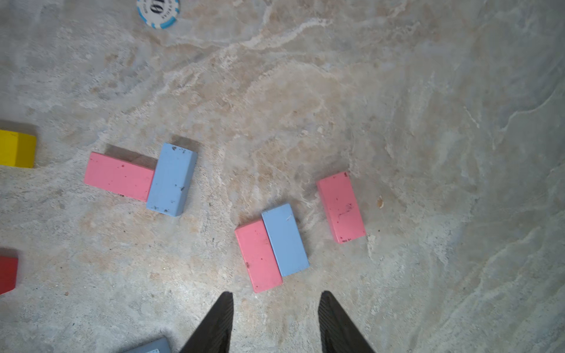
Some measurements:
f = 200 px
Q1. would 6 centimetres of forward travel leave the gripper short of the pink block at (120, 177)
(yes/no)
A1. Yes.

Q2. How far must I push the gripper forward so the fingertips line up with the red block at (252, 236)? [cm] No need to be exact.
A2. 9 centimetres.

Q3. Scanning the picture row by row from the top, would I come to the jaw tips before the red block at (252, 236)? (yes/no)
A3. No.

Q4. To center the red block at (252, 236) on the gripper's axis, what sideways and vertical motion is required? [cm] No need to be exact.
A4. It's 2 centimetres left and 4 centimetres down in the gripper's frame.

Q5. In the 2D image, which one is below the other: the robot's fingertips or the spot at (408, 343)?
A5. The spot at (408, 343) appears below the robot's fingertips in the 2D image.

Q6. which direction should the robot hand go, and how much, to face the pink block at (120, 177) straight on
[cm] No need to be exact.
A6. Left by 14 centimetres, up by 1 centimetre.

